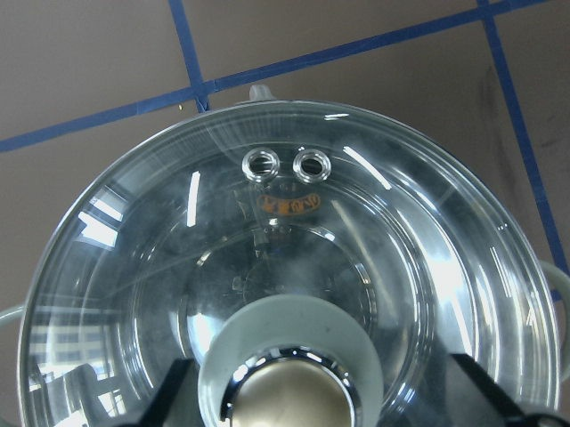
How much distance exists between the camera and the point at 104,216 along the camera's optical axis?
0.191 metres

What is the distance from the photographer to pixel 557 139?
335 mm

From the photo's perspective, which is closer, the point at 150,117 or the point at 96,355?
the point at 96,355

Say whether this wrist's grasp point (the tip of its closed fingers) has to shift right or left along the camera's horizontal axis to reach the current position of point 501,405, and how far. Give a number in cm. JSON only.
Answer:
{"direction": "right", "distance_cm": 4.4}

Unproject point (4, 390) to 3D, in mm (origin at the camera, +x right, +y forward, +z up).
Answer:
(-219, 313, -138)

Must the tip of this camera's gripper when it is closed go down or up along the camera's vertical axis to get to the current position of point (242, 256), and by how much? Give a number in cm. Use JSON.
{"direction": "up", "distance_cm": 3.4}

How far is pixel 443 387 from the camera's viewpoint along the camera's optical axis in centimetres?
12.1

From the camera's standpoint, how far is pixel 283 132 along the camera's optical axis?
0.199 m

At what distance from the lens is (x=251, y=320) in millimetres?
147

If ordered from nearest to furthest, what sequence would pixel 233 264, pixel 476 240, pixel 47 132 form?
pixel 476 240, pixel 233 264, pixel 47 132

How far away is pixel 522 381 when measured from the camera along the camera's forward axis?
7.52 inches

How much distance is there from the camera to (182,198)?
0.210 meters

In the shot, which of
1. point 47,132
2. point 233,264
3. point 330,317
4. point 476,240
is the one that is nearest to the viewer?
point 330,317

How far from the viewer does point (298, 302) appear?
5.98 inches

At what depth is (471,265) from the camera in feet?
0.649

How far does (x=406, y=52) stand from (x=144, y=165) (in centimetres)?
23.9

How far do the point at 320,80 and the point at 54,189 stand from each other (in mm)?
224

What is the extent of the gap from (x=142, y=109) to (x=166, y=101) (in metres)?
0.020

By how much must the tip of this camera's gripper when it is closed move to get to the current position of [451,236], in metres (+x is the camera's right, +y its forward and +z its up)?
(0.067, 0.040, 0.048)

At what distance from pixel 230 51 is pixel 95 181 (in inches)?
7.35

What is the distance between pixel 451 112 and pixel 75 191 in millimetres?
304

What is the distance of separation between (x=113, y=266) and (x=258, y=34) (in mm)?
219

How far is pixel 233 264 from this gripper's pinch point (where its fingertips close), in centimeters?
8.9

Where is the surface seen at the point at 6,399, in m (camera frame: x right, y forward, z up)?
(-0.218, 0.313, -0.146)

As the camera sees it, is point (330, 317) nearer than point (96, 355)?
Yes

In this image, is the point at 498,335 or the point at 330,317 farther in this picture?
the point at 498,335

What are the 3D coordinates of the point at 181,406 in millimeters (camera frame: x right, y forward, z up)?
(-30, 113, -54)
